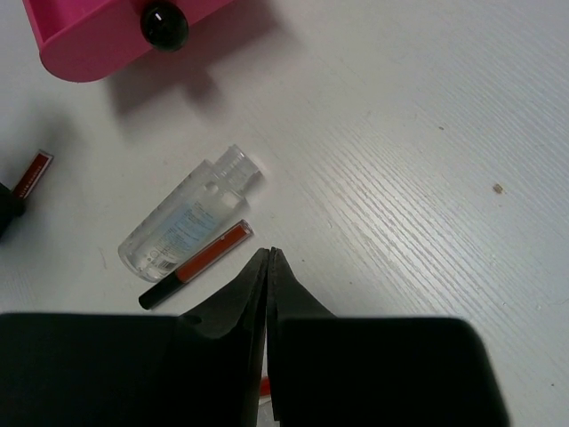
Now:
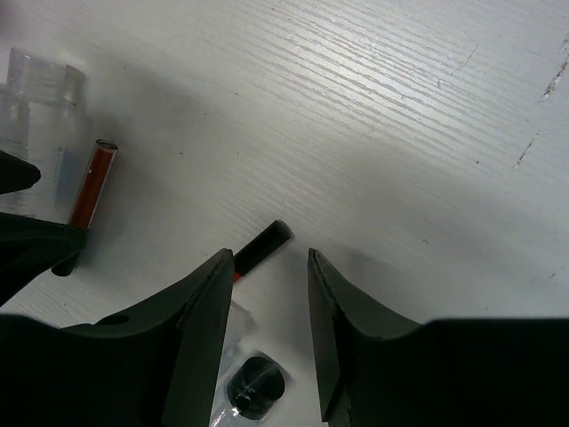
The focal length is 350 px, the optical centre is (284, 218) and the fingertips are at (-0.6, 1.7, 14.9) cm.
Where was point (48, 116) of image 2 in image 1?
[227, 193]
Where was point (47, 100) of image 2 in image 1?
[234, 185]
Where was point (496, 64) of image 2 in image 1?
out of view
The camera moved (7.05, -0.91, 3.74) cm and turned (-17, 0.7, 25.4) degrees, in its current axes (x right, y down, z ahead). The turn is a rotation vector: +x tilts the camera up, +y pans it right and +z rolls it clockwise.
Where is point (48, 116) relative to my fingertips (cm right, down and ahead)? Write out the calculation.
Match in image 1: (227, 193)
Lens distortion: small
Corrected for the turn = (227, 193) rotated by (17, -0.7, -25.4) degrees = (190, 117)
Shift in x = 190 - 48 = 142 px
Pixels from centre = 190 - 284 = -94 px
Depth = (focal length * move right - pixels from centre * move ahead) / shift = (350 * 7.05 - (-94) * 3.74) / 142 = (2467.5 - (-351.56)) / 142 = 2819.06 / 142 = 19.9 cm
Right of the camera ≈ -13.7 cm
Down from the camera ≈ -5.9 cm
From the fingertips = (right, down, depth) - fingertips = (-13.7, -5.9, 19.9) - (-0.6, 1.7, 14.9) = (-13.1, -7.6, 5.0) cm
Would the fingertips close on that exact spot? no
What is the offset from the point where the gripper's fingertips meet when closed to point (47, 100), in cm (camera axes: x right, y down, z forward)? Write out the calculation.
Match in image 1: (234, 185)
Lens distortion: small
Corrected for the turn = (234, 185) rotated by (17, -0.7, -25.4) degrees = (193, 106)
Shift in x = 193 - 47 = 146 px
Pixels from centre = 193 - 284 = -91 px
Depth = (focal length * move right - pixels from centre * move ahead) / shift = (350 * 7.05 - (-91) * 3.74) / 146 = (2467.5 - (-340.34)) / 146 = 2807.84 / 146 = 19.2 cm
Right of the camera ≈ -13.2 cm
Down from the camera ≈ -6.6 cm
From the fingertips = (right, down, depth) - fingertips = (-13.2, -6.6, 19.2) - (-0.6, 1.7, 14.9) = (-12.6, -8.3, 4.3) cm
Would the fingertips close on that exact spot? no
